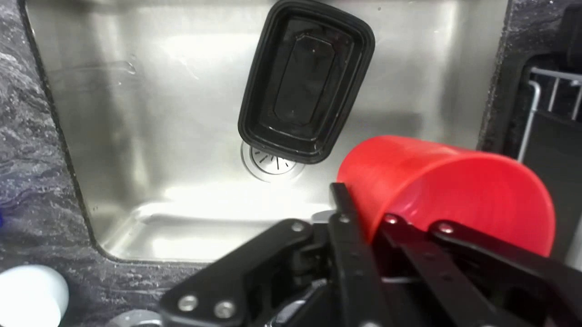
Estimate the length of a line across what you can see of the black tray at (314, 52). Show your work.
Physical span ≈ 16.1 cm
Opposite edges: (252, 63), (355, 98)
Span in the image = √((355 − 252)² + (98 − 63)²) = 109 px
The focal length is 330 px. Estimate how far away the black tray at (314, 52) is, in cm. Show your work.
Depth = focal length × physical span ÷ span in the image = 330 × 16.1 ÷ 109 = 48.7 cm
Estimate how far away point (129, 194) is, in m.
0.603
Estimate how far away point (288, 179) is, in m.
0.595
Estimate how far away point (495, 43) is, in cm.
36.5
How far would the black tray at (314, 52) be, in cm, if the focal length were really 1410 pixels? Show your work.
Depth = focal length × physical span ÷ span in the image = 1410 × 16.1 ÷ 109 = 208.3 cm
